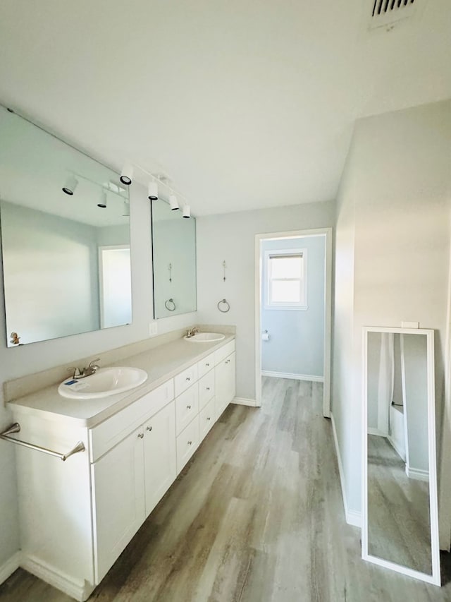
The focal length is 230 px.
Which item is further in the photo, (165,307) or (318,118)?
(165,307)

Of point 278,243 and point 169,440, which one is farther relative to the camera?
point 278,243

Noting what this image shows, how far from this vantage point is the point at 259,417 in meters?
2.67

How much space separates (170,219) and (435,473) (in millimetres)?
2781

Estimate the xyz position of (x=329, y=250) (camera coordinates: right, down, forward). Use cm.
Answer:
(115, -55, 256)

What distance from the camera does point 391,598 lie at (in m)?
1.08

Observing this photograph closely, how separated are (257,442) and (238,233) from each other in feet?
7.52

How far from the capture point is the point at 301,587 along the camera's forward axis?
3.70ft

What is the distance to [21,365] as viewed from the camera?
1244 mm

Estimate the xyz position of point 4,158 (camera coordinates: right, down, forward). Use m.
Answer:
(-1.13, -0.73, 1.19)

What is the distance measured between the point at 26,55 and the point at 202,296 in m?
2.39

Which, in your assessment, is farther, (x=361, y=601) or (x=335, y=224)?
(x=335, y=224)

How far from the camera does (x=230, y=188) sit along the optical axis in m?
2.22

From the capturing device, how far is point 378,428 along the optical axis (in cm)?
136

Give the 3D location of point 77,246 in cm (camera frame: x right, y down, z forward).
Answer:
(-99, -36, 155)

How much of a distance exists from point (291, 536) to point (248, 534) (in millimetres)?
253

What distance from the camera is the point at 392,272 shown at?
1.27 metres

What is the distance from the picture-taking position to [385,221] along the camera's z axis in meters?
1.27

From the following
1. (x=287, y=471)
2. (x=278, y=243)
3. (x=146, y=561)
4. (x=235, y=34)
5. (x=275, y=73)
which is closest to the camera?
(x=235, y=34)

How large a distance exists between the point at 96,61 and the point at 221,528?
8.13 feet

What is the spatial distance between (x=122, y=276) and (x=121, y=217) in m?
0.48

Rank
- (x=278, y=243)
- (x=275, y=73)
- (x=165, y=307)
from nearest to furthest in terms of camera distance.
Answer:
(x=275, y=73)
(x=165, y=307)
(x=278, y=243)

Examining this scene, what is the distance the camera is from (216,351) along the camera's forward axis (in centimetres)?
236
